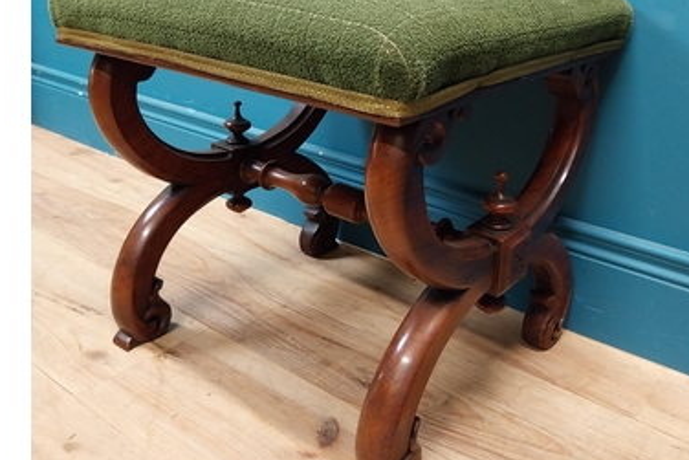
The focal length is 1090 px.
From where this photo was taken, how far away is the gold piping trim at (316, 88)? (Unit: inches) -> approximately 37.5 inches
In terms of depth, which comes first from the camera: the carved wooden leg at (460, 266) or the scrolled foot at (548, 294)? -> the carved wooden leg
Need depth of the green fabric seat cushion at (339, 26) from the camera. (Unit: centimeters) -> approximately 91.4 centimeters
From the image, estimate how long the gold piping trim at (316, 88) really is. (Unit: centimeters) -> approximately 50.6 centimeters
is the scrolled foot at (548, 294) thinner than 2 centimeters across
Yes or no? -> no
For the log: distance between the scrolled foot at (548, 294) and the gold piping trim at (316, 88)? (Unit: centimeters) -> approximately 49.3 centimeters
